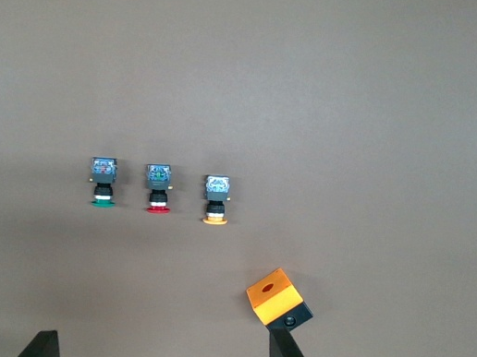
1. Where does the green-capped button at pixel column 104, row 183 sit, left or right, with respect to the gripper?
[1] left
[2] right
1
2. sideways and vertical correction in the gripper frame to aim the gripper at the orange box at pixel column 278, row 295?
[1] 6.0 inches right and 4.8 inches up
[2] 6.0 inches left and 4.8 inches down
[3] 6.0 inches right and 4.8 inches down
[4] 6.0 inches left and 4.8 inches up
3
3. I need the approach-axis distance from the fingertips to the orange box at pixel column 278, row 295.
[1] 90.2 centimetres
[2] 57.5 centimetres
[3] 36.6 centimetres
3
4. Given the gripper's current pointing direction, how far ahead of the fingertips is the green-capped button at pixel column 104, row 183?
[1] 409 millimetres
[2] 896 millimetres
1
